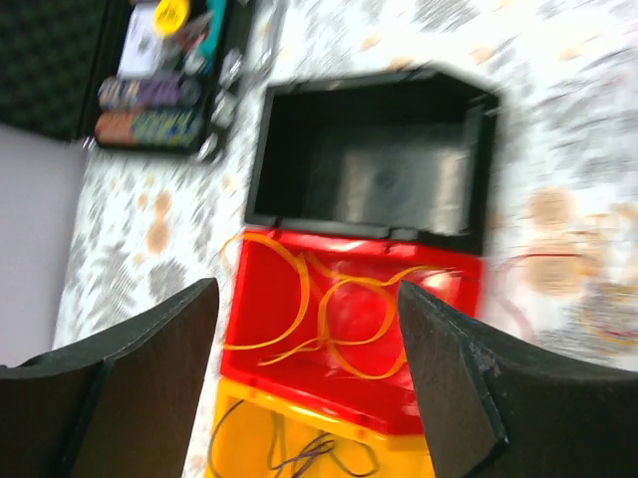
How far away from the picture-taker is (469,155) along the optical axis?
0.272 metres

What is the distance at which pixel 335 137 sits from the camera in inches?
14.65

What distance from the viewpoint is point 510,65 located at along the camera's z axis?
0.308 meters

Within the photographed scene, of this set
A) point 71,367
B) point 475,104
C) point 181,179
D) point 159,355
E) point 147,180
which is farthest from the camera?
point 147,180

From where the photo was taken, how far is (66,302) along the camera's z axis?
1.798 feet

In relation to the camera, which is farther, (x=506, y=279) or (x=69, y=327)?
(x=69, y=327)

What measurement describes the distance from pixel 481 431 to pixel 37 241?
60.9 cm

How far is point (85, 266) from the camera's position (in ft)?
1.761

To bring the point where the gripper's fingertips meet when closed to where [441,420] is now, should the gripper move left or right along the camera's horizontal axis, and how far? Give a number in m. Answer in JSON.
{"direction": "right", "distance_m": 0.035}

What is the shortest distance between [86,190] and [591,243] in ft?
1.968

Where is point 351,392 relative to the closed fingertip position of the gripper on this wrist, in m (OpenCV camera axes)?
(0.031, 0.092, 0.136)

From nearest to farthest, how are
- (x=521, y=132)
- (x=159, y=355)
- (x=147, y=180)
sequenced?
(x=159, y=355) < (x=521, y=132) < (x=147, y=180)

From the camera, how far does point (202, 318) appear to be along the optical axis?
0.427 feet

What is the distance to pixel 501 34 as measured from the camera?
1.032 ft

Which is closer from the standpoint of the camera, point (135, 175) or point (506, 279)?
point (506, 279)

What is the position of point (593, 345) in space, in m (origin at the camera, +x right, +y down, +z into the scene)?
(0.191, 0.069, 0.262)

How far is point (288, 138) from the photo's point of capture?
1.112ft

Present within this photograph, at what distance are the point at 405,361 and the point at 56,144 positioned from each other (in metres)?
0.535

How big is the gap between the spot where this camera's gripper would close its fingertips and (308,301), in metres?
0.194

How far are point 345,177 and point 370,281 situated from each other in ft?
0.346

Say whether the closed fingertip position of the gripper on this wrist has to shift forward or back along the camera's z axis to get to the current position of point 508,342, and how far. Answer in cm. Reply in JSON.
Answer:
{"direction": "back", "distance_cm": 6.1}

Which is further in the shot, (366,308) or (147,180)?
(147,180)

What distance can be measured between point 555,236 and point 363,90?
0.176 meters

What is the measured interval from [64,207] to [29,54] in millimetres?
199

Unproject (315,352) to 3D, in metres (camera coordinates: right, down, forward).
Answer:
(0.004, 0.098, 0.352)

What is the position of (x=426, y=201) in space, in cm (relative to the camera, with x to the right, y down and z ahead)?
(9.6, -3.4, 32.5)

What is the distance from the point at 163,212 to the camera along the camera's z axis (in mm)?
475
